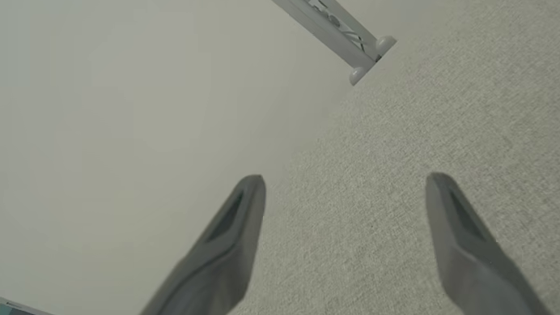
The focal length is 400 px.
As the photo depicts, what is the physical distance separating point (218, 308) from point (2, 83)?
2.656 feet

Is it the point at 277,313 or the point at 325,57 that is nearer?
the point at 277,313

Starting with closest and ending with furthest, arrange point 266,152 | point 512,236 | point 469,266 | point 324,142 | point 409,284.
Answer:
point 469,266 < point 512,236 < point 409,284 < point 324,142 < point 266,152

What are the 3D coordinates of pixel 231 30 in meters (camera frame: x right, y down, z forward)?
(-0.081, -0.217, 0.692)

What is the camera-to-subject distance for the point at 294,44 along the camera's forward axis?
702mm

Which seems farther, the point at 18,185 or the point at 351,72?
the point at 18,185

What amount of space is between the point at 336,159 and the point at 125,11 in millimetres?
518

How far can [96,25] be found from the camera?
0.687 meters

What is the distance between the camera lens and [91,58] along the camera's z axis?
718mm

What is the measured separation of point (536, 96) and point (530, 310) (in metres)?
0.156

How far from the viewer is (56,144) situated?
80.2 cm

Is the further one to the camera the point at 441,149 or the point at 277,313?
the point at 277,313

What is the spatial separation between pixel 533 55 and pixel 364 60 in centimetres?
53.4

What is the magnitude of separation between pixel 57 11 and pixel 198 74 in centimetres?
23.0

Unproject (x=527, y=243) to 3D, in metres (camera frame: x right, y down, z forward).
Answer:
(0.099, 0.035, 0.147)

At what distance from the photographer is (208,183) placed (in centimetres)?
85.3

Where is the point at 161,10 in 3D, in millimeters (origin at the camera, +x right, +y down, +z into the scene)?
(-192, -240, 678)

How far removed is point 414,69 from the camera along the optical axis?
297 millimetres

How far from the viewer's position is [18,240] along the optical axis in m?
0.915

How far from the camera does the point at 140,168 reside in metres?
0.835

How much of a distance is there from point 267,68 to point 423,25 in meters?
0.413

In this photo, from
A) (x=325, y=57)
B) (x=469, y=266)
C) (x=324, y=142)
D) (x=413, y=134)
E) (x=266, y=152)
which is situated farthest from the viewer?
(x=266, y=152)

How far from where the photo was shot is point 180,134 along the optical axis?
2.611 feet
